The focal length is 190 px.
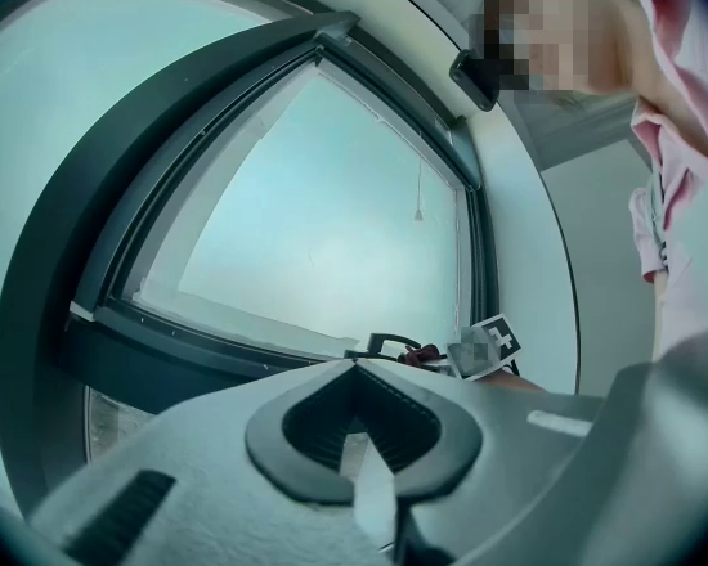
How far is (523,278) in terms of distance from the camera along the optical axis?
547 millimetres

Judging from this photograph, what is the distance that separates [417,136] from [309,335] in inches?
28.12

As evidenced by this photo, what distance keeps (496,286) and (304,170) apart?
683mm

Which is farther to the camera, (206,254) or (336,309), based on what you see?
(336,309)

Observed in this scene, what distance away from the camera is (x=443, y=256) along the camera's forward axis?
614 millimetres

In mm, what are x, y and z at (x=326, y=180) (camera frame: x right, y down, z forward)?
(-58, -217, 377)

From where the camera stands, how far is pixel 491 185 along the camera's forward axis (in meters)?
0.716

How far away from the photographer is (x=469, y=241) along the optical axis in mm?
665

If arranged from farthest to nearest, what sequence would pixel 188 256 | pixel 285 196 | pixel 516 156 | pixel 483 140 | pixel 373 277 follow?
pixel 483 140
pixel 516 156
pixel 373 277
pixel 285 196
pixel 188 256

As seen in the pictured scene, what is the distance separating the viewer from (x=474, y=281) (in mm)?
612

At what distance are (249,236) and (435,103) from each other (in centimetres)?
137.2

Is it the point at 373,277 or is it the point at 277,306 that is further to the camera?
the point at 373,277

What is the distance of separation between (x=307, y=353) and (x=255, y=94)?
0.475m

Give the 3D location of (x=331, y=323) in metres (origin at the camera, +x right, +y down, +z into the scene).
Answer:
(-0.040, 0.073, 0.345)

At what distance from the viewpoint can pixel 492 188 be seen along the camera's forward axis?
0.710 metres

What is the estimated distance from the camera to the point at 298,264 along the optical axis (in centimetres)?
32.3

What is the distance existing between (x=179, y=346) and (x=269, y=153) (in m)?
0.350

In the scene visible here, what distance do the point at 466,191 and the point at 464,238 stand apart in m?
0.239

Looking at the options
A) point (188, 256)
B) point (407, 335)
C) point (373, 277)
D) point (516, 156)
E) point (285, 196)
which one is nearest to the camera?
point (188, 256)

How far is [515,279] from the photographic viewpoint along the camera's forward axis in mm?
568

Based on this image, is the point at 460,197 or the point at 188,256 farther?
the point at 460,197

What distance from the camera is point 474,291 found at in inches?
23.66

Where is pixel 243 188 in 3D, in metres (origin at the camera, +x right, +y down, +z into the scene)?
(-0.186, -0.157, 0.278)
